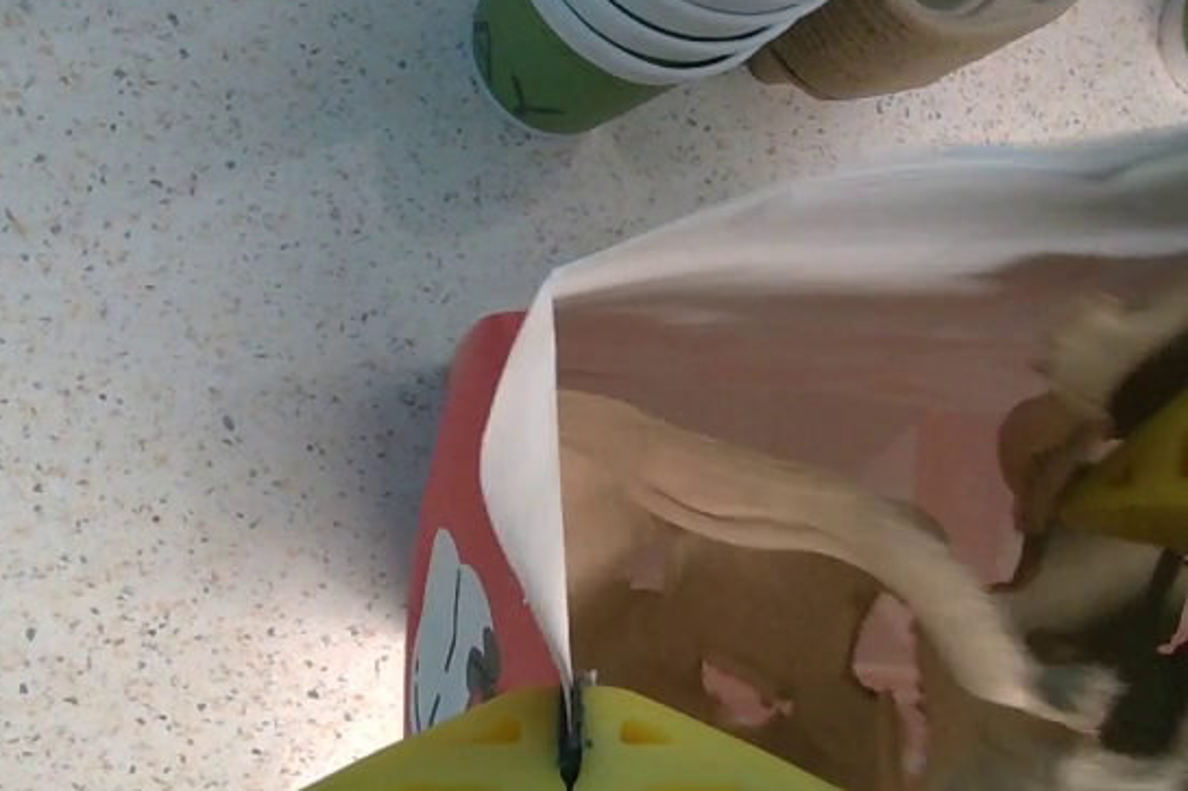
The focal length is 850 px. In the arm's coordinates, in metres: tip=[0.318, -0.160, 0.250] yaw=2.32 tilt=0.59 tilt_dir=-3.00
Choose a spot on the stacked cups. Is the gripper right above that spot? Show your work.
Stacked cups: pixel (580, 55)
Going straight down, the gripper lands at: (348, 514)
Error right in the image ≈ 0.055 m
Error up in the image ≈ 0.140 m
Image right, in the arm's axes = (cos(yaw), sin(yaw)) = (cos(2.32), sin(2.32)) = (-0.681, 0.732)
Image up, in the arm's axes = (-sin(yaw), cos(yaw)) = (-0.732, -0.681)
Move = error right × image right + error up × image up = 0.055 × (-0.681, 0.732) + 0.140 × (-0.732, -0.681) = (-0.140, -0.055) m
New position = tip + move = (0.318, -0.160) + (-0.140, -0.055) = (0.178, -0.215) m
Distance to move = √((-0.140)² + (-0.055)²) = 0.150 m
Lined up (within 0.02 m)? 0.150 ≥ 0.02, so no
